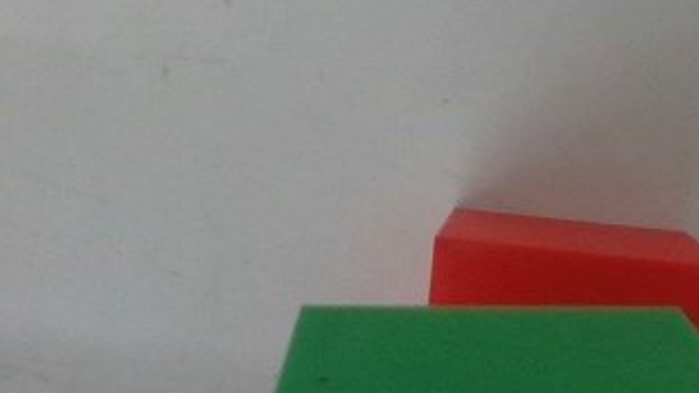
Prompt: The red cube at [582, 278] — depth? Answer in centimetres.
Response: around 16.5 cm

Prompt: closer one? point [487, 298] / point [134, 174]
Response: point [487, 298]

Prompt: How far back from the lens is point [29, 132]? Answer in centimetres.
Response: around 22.6 cm

